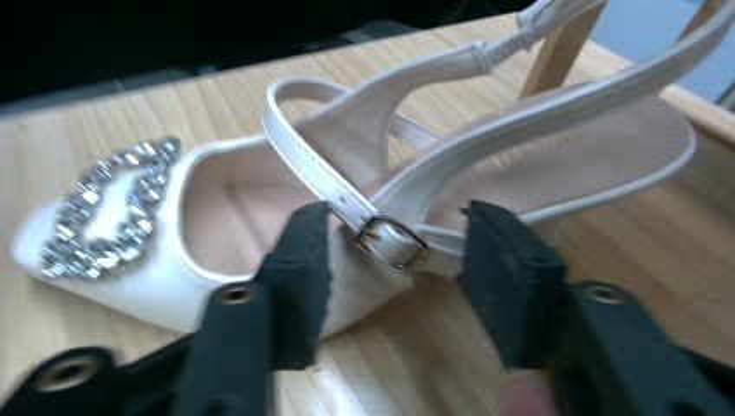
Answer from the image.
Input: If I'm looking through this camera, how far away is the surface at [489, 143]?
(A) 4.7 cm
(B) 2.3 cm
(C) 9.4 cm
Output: C
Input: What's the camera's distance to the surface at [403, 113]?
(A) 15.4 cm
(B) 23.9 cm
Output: B
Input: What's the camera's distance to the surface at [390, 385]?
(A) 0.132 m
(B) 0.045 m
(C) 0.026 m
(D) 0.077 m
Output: A
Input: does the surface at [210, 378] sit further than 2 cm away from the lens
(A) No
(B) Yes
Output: B
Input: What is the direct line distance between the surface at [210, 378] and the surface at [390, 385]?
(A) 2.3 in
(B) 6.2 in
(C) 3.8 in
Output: C
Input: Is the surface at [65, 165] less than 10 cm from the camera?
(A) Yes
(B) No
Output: B
